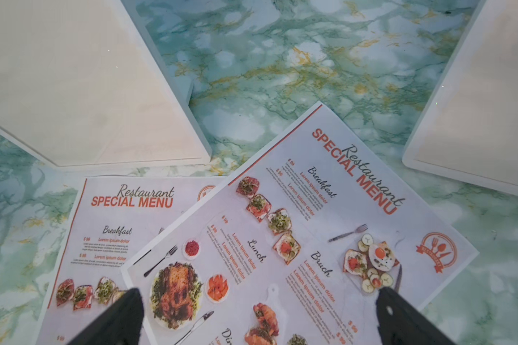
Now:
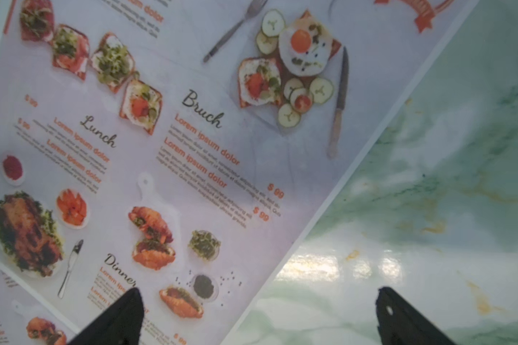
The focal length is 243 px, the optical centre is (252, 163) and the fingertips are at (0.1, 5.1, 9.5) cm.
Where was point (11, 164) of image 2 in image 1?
[191, 246]
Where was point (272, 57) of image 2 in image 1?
[364, 254]
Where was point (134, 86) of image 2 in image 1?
[286, 236]
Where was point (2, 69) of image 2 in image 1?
[217, 198]
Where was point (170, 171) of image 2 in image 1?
[291, 289]
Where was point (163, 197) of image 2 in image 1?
[281, 304]
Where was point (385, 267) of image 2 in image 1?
out of view
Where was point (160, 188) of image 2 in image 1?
[281, 297]
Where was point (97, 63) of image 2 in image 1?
[270, 218]
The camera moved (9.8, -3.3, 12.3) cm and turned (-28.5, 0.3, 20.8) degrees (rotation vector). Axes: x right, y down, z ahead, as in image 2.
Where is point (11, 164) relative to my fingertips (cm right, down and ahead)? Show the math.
In image 1: (191, 246)
Lens distortion: small
With the camera's turn undone = (191, 246) rotated by (28.5, -0.3, -20.8) degrees = (204, 140)
Parallax in x = 204 - 11 = 193 px
Pixels from centre = 204 - 252 = -48 px
Depth = (focal length * move right - pixels from centre * move ahead) / parallax = (243 * 9.8 - (-48) * 12.3) / 193 = (2381.4 - (-590.4)) / 193 = 2971.8 / 193 = 15.4 cm
Right of the camera: about -15.5 cm
Down from the camera: about 0.1 cm
From the fingertips = (right, down, depth) - fingertips = (-15.5, 0.1, 15.4) - (0.1, 5.1, 9.5) = (-15.6, -5.0, 5.9) cm
Is that point where the fingertips would close? no
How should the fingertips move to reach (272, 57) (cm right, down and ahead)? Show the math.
In image 1: (364, 254)
Lens distortion: small
With the camera's turn undone = (364, 254) rotated by (28.5, -0.3, -20.8) degrees = (363, 87)
Parallax in x = 363 - 272 = 91 px
Pixels from centre = 363 - 252 = 111 px
Depth = (focal length * move right - pixels from centre * move ahead) / parallax = (243 * 9.8 - 111 * 12.3) / 91 = (2381.4 - 1365.3) / 91 = 1016.1 / 91 = 11.2 cm
Right of the camera: about 0.9 cm
Down from the camera: about -4.6 cm
From the fingertips = (right, down, depth) - fingertips = (0.9, -4.6, 11.2) - (0.1, 5.1, 9.5) = (0.8, -9.7, 1.7) cm
Is that point where the fingertips would close? no
